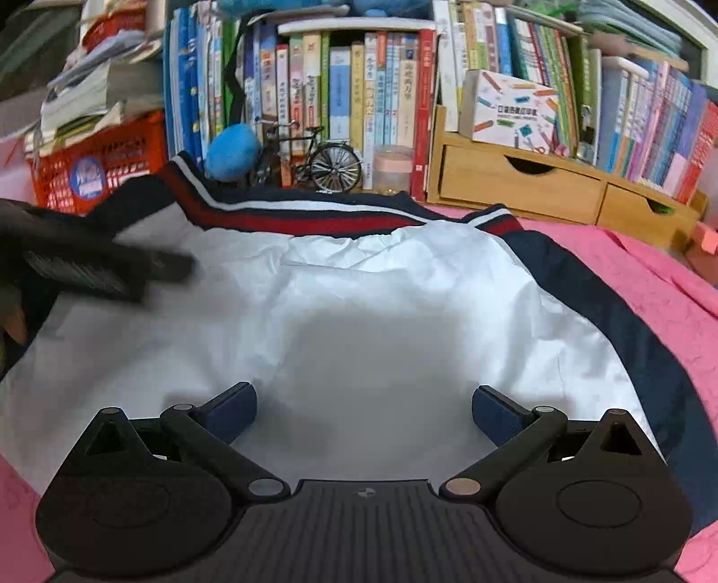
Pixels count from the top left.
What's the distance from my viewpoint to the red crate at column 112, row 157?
Roughly 35.0 cm

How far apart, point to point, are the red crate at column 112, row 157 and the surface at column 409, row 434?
Roughly 52.8 cm

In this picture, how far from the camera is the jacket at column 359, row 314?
Roughly 16.8 cm

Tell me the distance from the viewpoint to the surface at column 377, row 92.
Roughly 35.9 cm

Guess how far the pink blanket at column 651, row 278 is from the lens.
Roughly 29.1 cm

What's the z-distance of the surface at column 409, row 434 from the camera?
Roughly 12.7 cm

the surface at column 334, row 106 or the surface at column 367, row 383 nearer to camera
The surface at column 367, row 383

